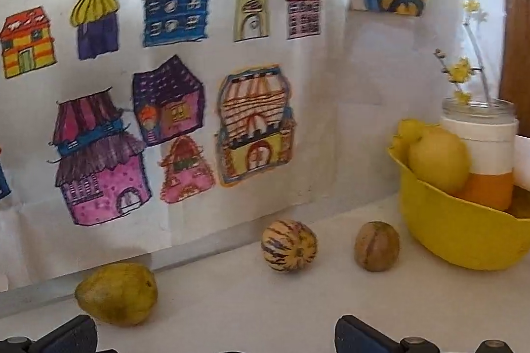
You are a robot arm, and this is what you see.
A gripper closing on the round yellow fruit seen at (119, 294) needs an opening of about 5 centimetres.
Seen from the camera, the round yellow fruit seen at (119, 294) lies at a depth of 29 centimetres.
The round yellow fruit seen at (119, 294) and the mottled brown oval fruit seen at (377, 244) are 24 centimetres apart.
